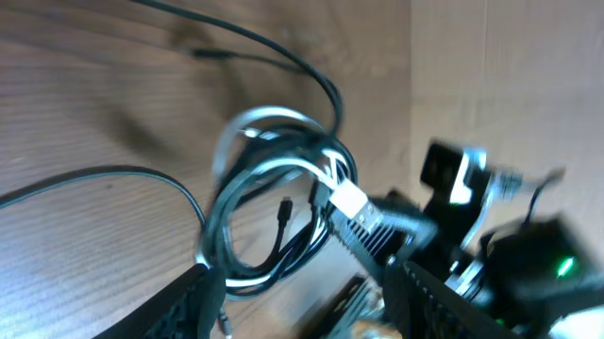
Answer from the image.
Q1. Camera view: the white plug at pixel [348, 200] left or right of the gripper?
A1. Right

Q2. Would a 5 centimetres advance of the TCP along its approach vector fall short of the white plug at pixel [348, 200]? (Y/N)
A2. Y

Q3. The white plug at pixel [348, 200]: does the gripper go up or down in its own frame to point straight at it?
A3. Down

